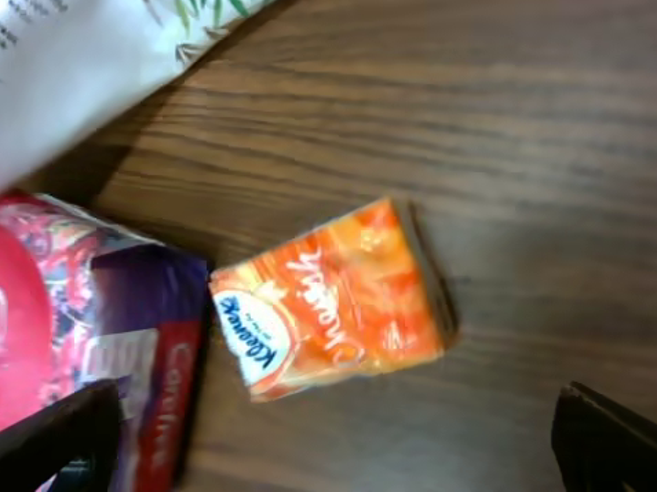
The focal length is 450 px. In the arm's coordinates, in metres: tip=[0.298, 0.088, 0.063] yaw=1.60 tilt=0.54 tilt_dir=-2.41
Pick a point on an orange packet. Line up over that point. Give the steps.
Orange packet: pixel (332, 316)
Spot straight below the gripper: (389, 350)
Offset right in the picture ≈ -0.019 m
Offset up in the picture ≈ 0.010 m
Picture right, in the arm's axes = (cos(yaw), sin(yaw)) = (cos(1.60), sin(1.60)) = (-0.029, 1.000)
Picture up, in the arm's axes = (-sin(yaw), cos(yaw)) = (-1.000, -0.029)
Move = offset right × picture right + offset up × picture up = -0.019 × (-0.029, 1.000) + 0.010 × (-1.000, -0.029) = (-0.009, -0.019) m
New position = tip + move = (0.298, 0.088) + (-0.009, -0.019) = (0.289, 0.069) m
Distance to move = √((-0.009)² + (-0.019)²) = 0.021 m
Lined up before the move (within 0.02 m)? 0.021 ≥ 0.02, so no
